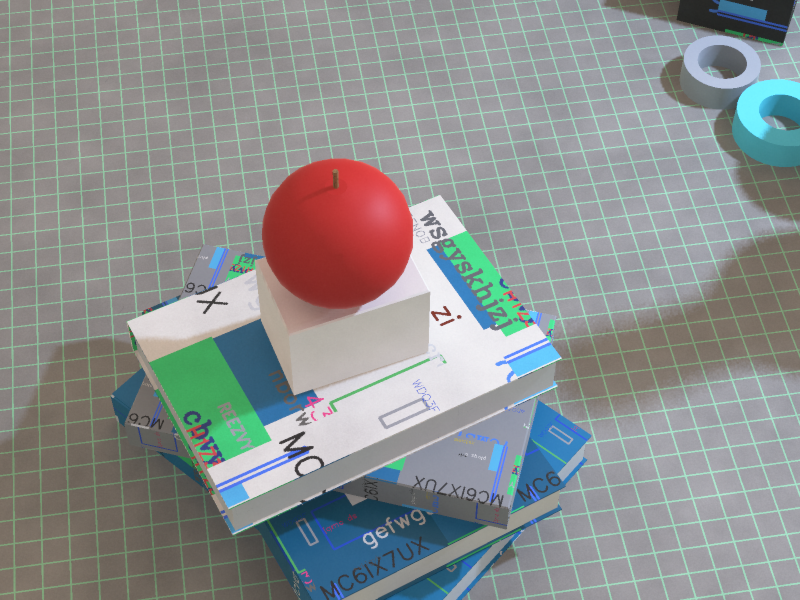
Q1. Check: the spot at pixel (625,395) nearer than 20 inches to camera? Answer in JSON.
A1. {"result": false}

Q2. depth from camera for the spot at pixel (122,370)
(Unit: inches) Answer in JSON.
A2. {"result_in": 35.1}

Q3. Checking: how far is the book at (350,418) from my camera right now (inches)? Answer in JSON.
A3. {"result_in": 29.8}

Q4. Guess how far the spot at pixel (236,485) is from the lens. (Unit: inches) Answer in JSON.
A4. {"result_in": 28.9}

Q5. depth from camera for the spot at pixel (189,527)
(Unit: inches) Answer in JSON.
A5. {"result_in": 32.6}

